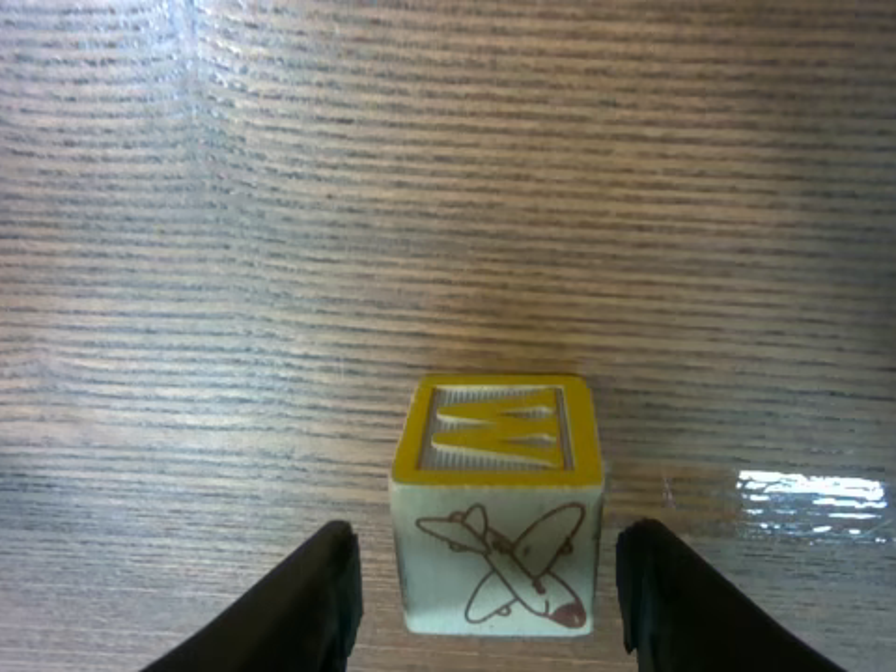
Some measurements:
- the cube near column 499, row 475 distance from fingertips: 1.8 cm
